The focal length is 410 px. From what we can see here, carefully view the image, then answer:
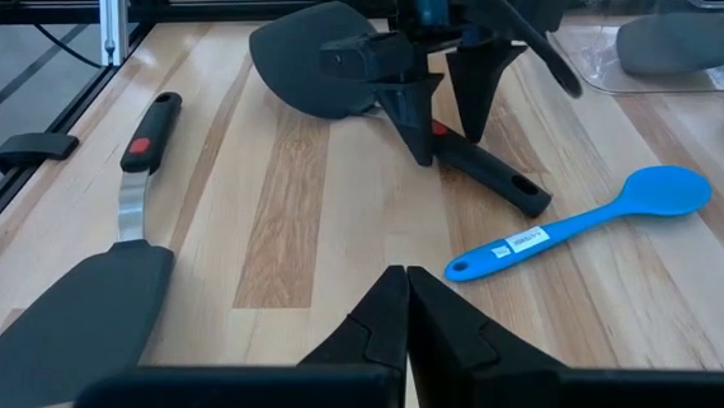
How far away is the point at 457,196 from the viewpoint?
298 mm

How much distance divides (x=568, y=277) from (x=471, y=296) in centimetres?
6.2

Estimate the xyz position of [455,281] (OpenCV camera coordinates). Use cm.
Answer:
(5.7, 4.7, 24.8)

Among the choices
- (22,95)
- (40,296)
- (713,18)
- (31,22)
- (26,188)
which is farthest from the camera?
(22,95)

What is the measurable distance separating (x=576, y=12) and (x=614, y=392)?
0.488m

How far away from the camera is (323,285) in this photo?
9.81 inches

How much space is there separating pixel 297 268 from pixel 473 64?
202mm

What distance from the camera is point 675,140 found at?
0.337 metres

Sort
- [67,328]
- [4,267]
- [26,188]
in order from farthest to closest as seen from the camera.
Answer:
[26,188]
[4,267]
[67,328]

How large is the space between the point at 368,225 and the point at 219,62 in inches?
11.12

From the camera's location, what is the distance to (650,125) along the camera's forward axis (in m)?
0.352

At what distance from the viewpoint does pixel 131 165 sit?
293 mm

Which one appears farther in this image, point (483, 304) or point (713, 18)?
point (713, 18)

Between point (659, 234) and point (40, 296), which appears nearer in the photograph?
point (40, 296)

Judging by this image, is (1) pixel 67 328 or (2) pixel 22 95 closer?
(1) pixel 67 328

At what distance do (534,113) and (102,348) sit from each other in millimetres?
359

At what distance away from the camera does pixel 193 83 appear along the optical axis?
42.0 cm

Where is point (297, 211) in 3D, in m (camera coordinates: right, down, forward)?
(-0.045, 0.006, 0.292)

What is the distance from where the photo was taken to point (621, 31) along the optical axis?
381mm

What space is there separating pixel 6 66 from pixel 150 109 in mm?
2592

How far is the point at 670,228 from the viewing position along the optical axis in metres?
0.272

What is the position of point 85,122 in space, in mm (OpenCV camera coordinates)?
(-249, -73, 375)

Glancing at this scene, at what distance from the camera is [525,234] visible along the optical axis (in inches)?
10.08
